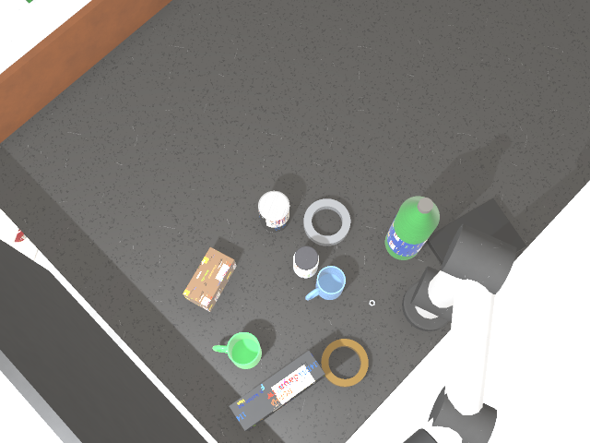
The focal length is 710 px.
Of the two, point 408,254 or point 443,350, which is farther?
point 443,350

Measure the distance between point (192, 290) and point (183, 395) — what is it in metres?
0.244

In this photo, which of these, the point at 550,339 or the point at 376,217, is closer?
the point at 376,217

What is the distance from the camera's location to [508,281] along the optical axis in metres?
2.654

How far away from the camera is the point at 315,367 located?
150.0 centimetres

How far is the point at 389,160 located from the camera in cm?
180.4

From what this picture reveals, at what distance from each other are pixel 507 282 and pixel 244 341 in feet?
4.404

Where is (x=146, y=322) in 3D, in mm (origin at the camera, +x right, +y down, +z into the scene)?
(-354, 240, 1685)

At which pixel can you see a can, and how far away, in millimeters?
(274, 211), 1648 millimeters

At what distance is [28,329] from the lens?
143.4 centimetres

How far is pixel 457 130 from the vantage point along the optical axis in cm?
182.8

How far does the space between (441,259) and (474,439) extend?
52.4 cm

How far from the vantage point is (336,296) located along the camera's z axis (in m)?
1.683

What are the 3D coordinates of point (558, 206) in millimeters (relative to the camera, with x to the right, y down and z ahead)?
(658, -38, 1772)

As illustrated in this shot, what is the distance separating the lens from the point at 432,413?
134.5 centimetres

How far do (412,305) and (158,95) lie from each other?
84.5 cm

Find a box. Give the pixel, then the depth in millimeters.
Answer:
[209, 279], 1641 millimeters

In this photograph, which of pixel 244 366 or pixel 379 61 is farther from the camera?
pixel 379 61

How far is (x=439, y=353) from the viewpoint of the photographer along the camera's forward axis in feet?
8.454
